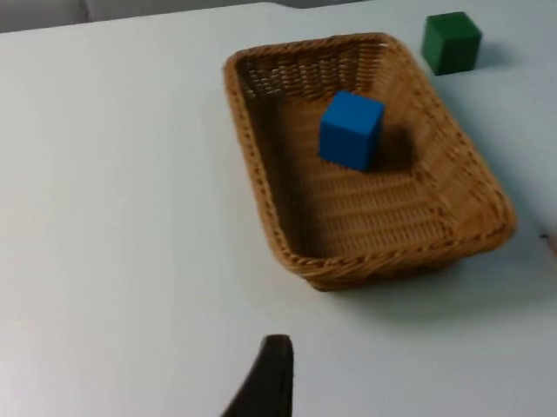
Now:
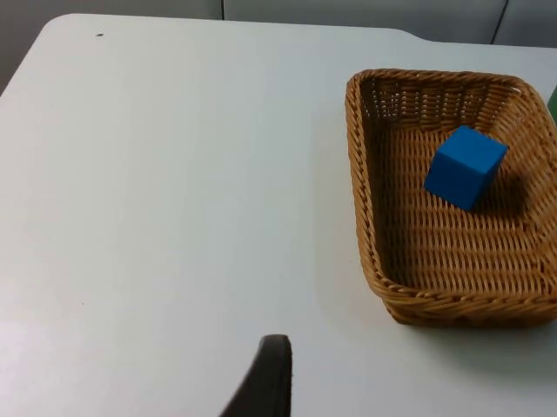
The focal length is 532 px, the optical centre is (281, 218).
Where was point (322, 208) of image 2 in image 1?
[226, 198]
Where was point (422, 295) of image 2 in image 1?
[329, 263]
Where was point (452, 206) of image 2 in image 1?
[348, 169]
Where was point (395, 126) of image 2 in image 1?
[282, 101]
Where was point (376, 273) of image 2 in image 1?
[283, 251]
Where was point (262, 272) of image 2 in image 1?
[177, 275]
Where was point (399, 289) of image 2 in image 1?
[308, 262]
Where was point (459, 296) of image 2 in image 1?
[362, 257]
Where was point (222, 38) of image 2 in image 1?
[90, 43]
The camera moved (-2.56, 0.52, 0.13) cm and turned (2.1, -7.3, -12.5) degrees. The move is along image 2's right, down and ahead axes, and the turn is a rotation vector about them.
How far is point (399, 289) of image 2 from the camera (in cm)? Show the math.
Same point in image 1: (308, 262)
Lens distortion: small
With the camera's turn undone = (308, 262) rotated by (-2.1, 7.3, 12.5) degrees = (364, 295)
Parallax in x = 364 - 399 = -35 px
Pixels from centre = 364 - 281 = 83 px
Depth = (focal length * move right - pixels from centre * move ahead) / parallax = (532 * (-2.56) - 83 * 0.13) / (-35) = (-1361.92 - 10.79) / (-35) = -1372.71 / (-35) = 39.2 cm
